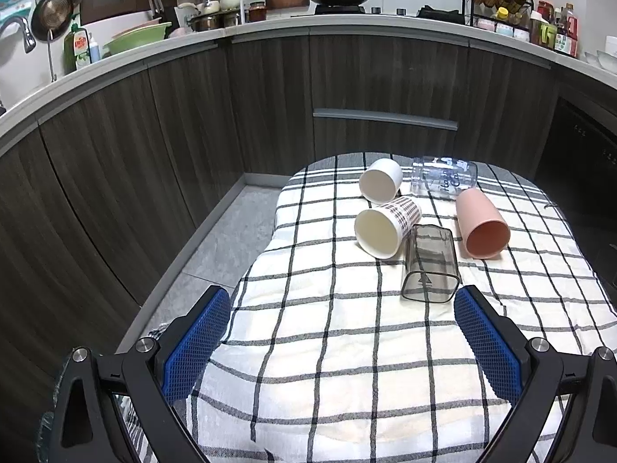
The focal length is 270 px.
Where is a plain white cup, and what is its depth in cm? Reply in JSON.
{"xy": [381, 180], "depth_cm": 45.6}
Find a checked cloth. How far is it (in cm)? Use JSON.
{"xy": [345, 353], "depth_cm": 26.7}
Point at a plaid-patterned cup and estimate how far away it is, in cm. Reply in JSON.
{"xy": [385, 224], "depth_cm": 35.3}
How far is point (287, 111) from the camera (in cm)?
109.9
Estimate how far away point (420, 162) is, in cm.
48.5
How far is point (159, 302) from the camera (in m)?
0.793
